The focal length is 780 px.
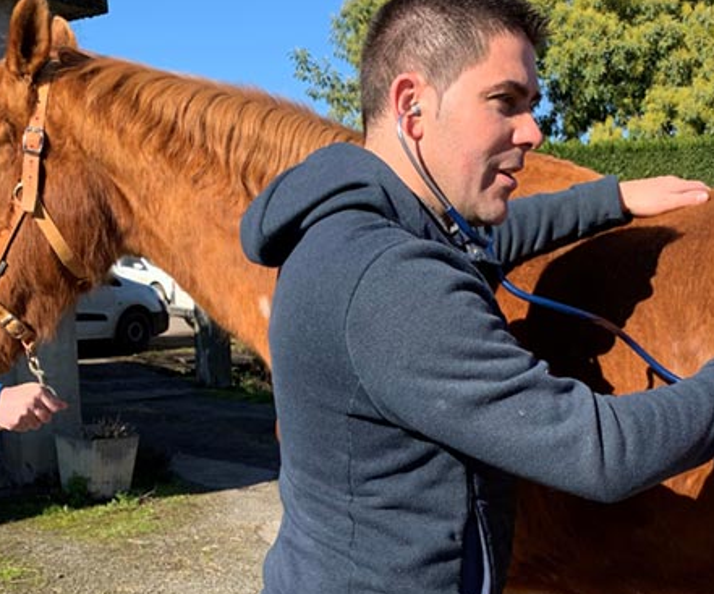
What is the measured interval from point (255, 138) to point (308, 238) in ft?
4.04

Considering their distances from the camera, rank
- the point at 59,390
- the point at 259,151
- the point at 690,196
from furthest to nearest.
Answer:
the point at 59,390 > the point at 259,151 > the point at 690,196

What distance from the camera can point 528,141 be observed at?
4.30ft

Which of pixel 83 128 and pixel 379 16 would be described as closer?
pixel 379 16

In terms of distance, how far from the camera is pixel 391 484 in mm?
1193

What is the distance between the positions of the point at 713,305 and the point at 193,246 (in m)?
1.57

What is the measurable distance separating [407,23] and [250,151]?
117cm

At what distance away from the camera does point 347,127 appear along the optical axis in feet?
7.89

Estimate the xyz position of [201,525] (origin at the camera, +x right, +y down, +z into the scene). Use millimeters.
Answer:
(-1164, 1714, 5935)

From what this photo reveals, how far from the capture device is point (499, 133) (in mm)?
1269

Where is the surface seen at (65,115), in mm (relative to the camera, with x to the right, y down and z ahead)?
(-942, -587, 2574)

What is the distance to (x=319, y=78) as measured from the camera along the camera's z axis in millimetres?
20812

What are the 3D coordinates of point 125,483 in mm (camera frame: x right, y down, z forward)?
(-1876, 1512, 6443)

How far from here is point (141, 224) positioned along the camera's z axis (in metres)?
2.65

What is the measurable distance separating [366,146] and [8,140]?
65.7 inches

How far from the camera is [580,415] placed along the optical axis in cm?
109

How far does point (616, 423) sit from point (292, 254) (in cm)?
56

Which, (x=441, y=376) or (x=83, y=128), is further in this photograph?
(x=83, y=128)

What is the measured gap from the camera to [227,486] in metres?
7.06

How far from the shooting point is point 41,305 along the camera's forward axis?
2.70 meters

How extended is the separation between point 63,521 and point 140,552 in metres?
0.90

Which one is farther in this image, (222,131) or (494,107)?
(222,131)

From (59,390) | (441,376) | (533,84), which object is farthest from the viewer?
(59,390)
